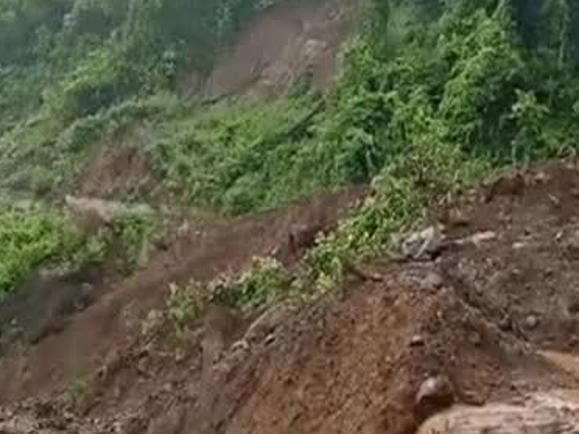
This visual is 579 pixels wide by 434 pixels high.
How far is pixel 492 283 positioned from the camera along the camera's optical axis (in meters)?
16.1

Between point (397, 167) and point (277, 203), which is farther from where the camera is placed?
point (277, 203)

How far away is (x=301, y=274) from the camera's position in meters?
17.5

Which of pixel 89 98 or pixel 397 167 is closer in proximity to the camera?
pixel 397 167

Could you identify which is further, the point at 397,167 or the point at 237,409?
the point at 397,167

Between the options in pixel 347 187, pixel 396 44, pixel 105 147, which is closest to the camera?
pixel 347 187

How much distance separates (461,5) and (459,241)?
1108 centimetres

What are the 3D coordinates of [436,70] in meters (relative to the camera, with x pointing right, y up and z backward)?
(2.78, 2.78, -27.04)

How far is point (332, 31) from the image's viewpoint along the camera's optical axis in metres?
34.0

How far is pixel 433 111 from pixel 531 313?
11.0 metres

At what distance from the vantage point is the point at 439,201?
19.4 m

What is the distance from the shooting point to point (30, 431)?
27.7 feet

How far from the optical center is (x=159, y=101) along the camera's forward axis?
3574cm

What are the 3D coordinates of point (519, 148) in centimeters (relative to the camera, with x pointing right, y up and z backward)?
(390, 117, -2436)

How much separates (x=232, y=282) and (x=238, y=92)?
56.0 ft

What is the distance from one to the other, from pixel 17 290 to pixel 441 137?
26.2 ft

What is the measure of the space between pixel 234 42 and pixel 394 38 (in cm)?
858

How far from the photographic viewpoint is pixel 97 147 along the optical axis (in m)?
35.0

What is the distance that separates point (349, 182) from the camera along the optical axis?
25770mm

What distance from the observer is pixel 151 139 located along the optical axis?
33.0 meters

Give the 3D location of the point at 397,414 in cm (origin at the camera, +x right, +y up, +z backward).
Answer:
(87, -159, -1144)

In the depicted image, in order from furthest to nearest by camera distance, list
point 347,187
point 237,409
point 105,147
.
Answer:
point 105,147, point 347,187, point 237,409

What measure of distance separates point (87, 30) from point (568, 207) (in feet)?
83.9
